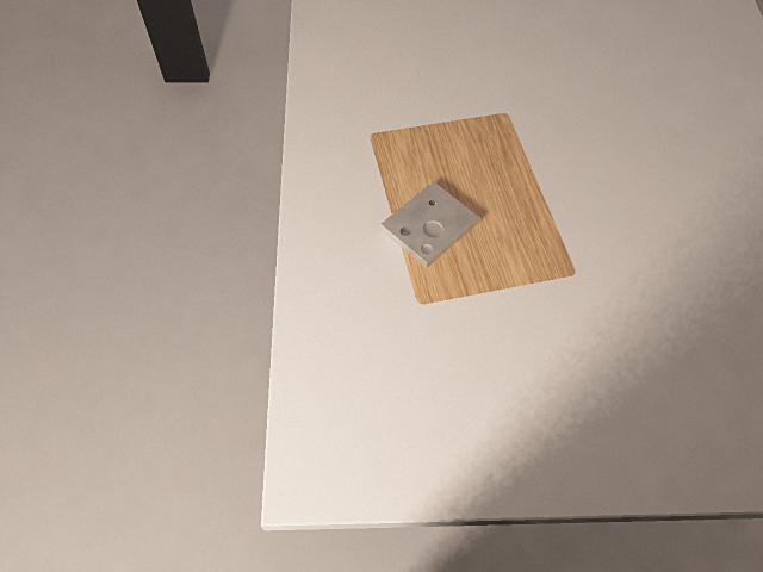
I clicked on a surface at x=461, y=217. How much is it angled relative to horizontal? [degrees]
0°.
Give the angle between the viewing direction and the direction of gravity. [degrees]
30°.
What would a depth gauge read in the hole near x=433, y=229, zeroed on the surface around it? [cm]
0.4 centimeters.
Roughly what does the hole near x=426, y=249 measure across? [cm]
1.5 centimeters.
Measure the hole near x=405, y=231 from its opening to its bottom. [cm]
1.1 centimeters.
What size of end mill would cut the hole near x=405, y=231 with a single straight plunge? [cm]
1.4 centimeters.
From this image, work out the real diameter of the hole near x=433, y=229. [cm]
2.6 centimeters.
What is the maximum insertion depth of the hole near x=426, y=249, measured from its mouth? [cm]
0.4 centimeters.
